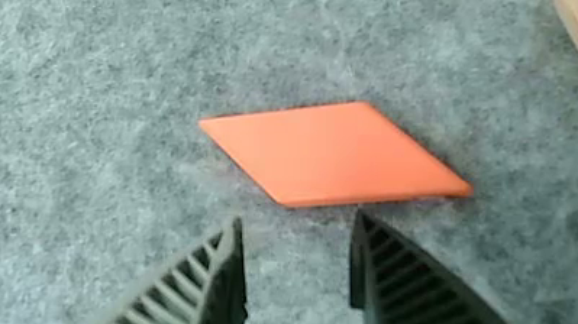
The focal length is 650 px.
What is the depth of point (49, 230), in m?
0.189
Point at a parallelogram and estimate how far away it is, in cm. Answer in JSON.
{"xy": [332, 152], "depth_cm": 15.8}
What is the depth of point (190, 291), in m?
0.105
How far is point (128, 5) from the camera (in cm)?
20.0
